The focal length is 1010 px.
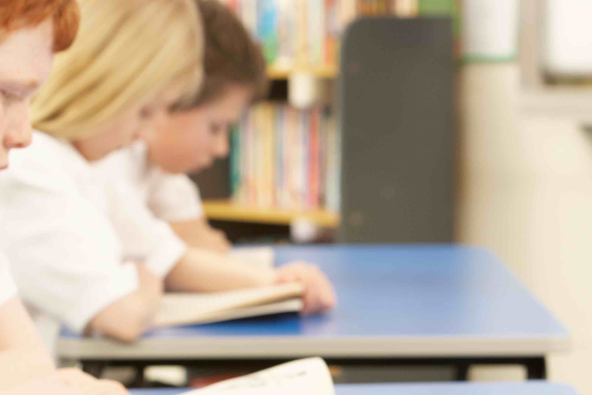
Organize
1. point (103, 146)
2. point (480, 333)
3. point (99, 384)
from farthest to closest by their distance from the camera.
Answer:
1. point (103, 146)
2. point (480, 333)
3. point (99, 384)

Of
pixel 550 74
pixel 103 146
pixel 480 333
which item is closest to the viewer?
pixel 480 333

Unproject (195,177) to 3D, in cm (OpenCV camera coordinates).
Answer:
(-33, -7, 328)

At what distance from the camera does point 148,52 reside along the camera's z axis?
1794 millimetres

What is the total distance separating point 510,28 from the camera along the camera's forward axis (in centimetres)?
297

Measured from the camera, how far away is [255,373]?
1385 millimetres

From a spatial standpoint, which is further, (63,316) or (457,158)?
(457,158)

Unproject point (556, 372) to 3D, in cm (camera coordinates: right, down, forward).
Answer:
(73, 49, 289)

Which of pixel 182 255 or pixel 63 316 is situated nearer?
pixel 63 316

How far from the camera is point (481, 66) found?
3.02m

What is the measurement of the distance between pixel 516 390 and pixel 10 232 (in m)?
0.86

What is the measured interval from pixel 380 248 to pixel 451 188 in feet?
1.80

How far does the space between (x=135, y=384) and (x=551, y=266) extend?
4.60 ft

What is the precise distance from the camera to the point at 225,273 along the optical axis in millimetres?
2003

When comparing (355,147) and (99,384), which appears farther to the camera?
(355,147)

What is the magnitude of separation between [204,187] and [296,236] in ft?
1.16

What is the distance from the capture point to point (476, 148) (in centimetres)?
305

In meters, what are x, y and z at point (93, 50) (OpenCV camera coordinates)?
(-0.36, -0.26, 1.76)

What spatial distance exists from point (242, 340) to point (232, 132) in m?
1.78

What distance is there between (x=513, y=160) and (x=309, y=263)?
97cm

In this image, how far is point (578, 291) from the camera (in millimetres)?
2847

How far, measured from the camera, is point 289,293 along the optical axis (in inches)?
64.6

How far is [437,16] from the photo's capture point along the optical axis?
9.39 feet
